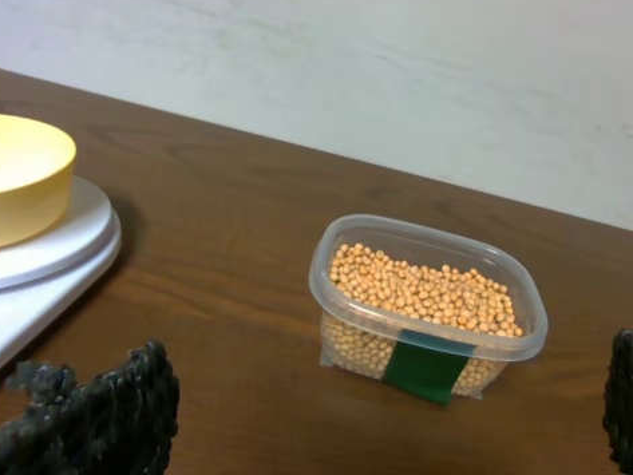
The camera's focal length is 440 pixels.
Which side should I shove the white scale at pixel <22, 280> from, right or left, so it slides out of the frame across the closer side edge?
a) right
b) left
a
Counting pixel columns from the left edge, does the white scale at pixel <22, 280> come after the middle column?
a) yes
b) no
b
